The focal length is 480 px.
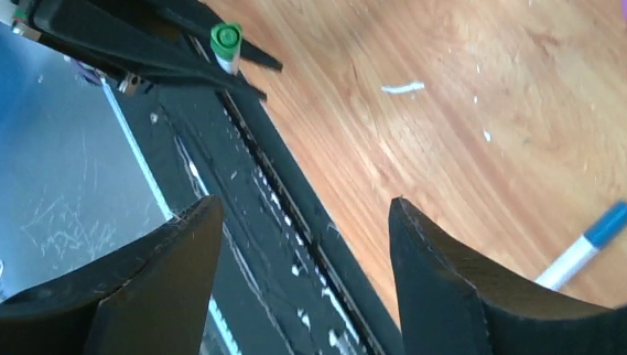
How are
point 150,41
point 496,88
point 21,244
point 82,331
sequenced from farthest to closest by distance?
1. point 21,244
2. point 496,88
3. point 150,41
4. point 82,331

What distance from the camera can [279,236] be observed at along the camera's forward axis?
417mm

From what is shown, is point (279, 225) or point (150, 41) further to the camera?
point (279, 225)

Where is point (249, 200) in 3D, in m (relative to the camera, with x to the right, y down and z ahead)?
(-0.057, 0.020, 0.432)

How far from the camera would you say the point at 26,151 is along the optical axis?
0.633m

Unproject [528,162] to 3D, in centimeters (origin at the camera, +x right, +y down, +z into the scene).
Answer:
(14.0, -1.0, 30.4)

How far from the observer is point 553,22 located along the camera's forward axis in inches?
11.44

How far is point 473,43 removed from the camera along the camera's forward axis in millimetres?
318

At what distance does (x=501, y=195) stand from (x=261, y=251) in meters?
0.212

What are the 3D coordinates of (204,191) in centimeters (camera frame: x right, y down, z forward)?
(-10.4, 1.2, 45.8)

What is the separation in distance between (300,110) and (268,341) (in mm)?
202

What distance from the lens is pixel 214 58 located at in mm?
285

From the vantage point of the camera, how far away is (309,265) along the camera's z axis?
1.316 feet

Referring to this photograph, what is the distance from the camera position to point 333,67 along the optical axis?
0.379m

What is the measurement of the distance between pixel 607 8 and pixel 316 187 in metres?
0.238

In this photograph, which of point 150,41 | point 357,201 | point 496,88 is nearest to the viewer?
point 150,41

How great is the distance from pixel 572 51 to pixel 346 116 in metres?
0.164

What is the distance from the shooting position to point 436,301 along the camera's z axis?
0.088 meters

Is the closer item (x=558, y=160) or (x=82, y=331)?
(x=82, y=331)

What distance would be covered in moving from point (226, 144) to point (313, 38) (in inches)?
5.14

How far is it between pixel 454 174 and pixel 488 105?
2.08 inches

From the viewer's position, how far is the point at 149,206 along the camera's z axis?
0.502m

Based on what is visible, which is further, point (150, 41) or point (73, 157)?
point (73, 157)
